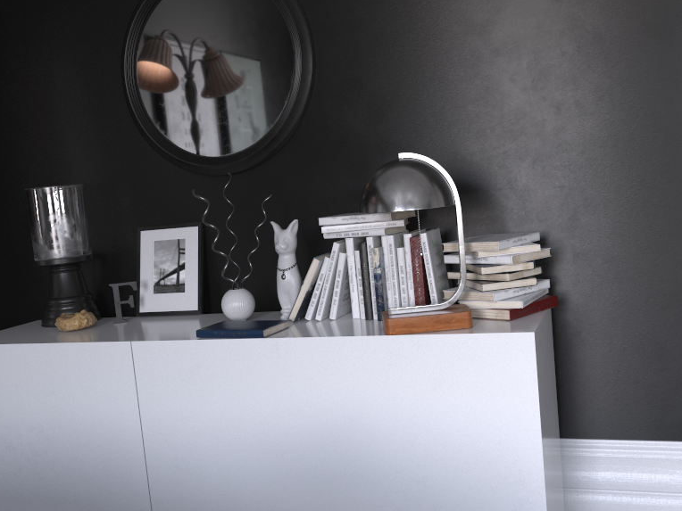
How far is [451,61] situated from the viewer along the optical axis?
308 cm

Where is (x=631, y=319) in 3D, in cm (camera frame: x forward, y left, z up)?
(297, -108, -24)

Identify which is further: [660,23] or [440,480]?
[660,23]

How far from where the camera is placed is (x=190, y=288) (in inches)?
137

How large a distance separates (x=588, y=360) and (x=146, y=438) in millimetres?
1705

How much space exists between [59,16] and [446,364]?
2460 millimetres

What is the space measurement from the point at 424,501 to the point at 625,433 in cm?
91

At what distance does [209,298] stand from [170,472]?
34.3 inches

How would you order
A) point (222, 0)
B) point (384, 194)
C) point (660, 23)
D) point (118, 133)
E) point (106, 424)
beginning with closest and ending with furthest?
1. point (384, 194)
2. point (660, 23)
3. point (106, 424)
4. point (222, 0)
5. point (118, 133)

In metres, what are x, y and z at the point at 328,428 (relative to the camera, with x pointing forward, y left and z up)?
(2.71, 0.04, -0.59)

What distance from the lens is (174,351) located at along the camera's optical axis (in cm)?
288

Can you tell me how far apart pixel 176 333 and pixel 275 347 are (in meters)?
0.51

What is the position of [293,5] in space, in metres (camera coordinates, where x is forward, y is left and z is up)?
(3.22, 0.19, 1.01)

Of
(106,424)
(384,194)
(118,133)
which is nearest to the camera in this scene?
(384,194)

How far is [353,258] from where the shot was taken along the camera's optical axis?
2.96 m

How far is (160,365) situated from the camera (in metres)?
2.91

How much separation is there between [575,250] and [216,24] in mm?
1741

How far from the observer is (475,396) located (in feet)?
8.28

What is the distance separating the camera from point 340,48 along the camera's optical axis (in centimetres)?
322

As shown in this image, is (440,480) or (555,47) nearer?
(440,480)

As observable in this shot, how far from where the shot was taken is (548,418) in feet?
8.79

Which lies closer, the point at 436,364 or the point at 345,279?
the point at 436,364

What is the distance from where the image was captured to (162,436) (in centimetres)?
294
